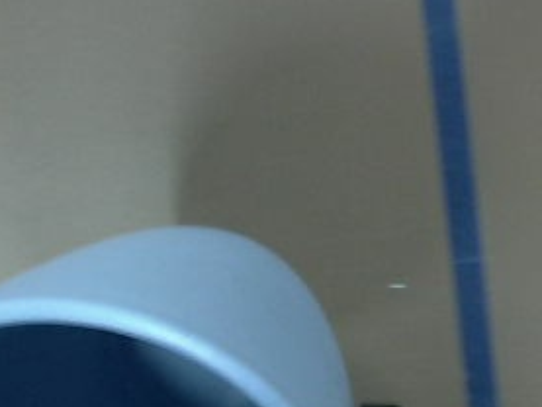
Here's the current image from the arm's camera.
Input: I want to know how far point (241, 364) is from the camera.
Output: Roughly 4.8 in from the viewpoint.
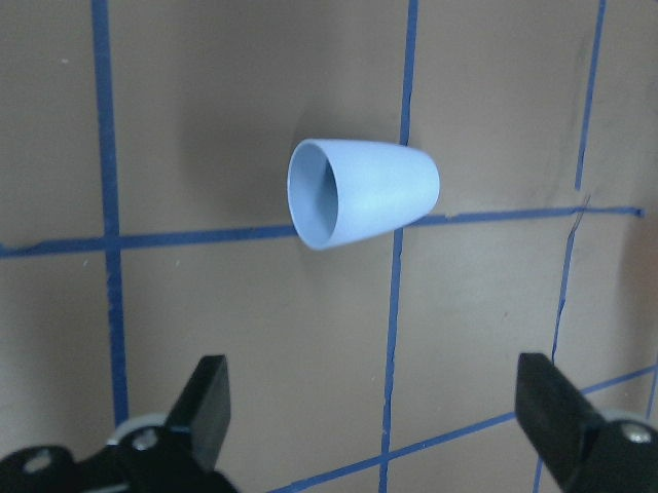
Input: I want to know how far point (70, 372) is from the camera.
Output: Roughly 13.6 in from the viewpoint.
